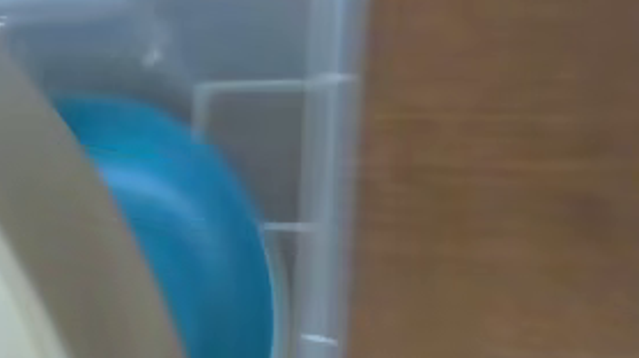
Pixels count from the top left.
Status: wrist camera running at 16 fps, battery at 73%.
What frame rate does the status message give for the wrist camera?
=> 16 fps
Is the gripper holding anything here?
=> I can't see the gripper clearly enough to say it is holding anything.
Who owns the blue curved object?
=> I can't tell who owns it from the photo.
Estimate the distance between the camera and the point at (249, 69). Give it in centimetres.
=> 38.1
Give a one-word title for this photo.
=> Blur
